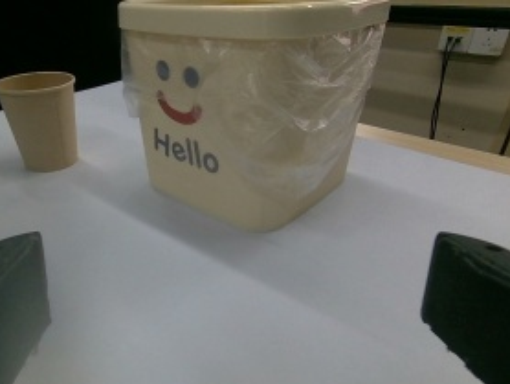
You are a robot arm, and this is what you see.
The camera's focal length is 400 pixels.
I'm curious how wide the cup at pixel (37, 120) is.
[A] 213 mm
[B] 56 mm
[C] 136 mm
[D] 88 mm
[B]
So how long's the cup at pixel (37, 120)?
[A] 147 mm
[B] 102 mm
[B]
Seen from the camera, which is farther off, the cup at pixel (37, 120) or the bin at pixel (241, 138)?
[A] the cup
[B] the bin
[A]
